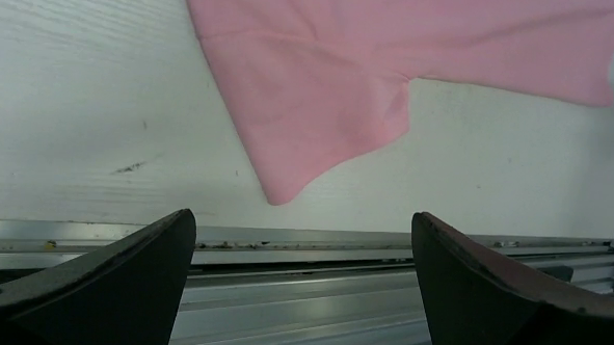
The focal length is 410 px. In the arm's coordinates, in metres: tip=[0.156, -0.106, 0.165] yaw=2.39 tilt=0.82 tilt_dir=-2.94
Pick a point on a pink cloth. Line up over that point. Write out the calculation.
Pink cloth: at (321, 12)
Going straight down, the gripper lands at: (194, 149)
Gap right in the image ≈ 0.098 m
Gap up in the image ≈ 0.093 m
Image right, in the arm's axes = (cos(yaw), sin(yaw)) = (cos(2.39), sin(2.39)) = (-0.731, 0.683)
Image up, in the arm's axes = (-sin(yaw), cos(yaw)) = (-0.683, -0.731)
Move = gap right · image right + gap up · image up = 0.098 · (-0.731, 0.683) + 0.093 · (-0.683, -0.731) = (-0.135, -0.001) m
New position = tip + move = (0.156, -0.106) + (-0.135, -0.001) = (0.021, -0.107) m
Distance to move = √((-0.135)² + (-0.001)²) = 0.135 m
Lined up already (within 0.02 m)? 0.135 ≥ 0.02, so no
